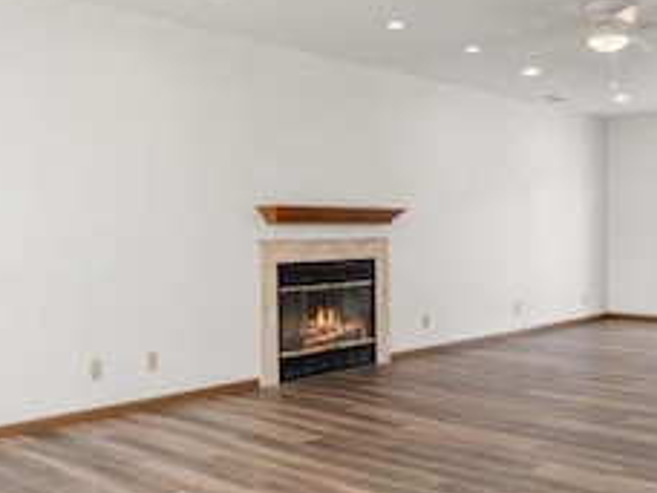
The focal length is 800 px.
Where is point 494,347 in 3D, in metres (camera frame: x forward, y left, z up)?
(8.12, -1.64, -1.01)

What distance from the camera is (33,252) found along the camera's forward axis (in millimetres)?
4781

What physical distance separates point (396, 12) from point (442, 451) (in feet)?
9.25

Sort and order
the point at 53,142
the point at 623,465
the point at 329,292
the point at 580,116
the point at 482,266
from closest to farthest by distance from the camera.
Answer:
the point at 623,465 < the point at 53,142 < the point at 329,292 < the point at 482,266 < the point at 580,116

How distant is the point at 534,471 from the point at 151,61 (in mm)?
3529

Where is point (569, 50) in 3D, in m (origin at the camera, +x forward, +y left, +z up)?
(6.49, -1.92, 1.58)

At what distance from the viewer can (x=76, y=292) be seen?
16.4ft

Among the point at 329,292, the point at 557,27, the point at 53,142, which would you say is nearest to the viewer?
the point at 53,142

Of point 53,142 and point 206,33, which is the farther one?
point 206,33

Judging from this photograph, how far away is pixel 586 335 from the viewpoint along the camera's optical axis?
9029 millimetres

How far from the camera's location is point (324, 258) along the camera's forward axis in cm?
663

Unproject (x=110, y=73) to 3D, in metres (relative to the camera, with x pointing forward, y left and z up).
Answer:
(5.17, 1.43, 1.13)

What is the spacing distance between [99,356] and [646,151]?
25.5ft

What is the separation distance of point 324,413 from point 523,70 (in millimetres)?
3848

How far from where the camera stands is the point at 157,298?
214 inches

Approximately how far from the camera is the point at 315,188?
6581 millimetres

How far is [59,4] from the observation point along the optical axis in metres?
4.89

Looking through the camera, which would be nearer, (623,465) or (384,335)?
(623,465)

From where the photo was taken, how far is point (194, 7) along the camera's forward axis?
16.9ft

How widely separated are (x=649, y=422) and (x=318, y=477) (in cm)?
228

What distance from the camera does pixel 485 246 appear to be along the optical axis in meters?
8.52

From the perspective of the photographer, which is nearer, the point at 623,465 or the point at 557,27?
the point at 623,465

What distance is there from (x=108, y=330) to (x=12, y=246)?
850mm
